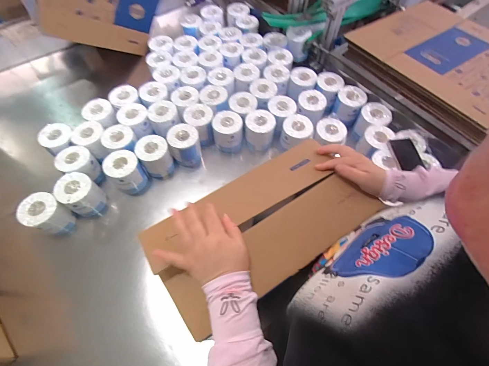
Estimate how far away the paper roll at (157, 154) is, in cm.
87.8
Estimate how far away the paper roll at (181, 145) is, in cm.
90.0
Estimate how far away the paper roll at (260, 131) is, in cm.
93.9
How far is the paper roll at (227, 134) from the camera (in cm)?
93.3
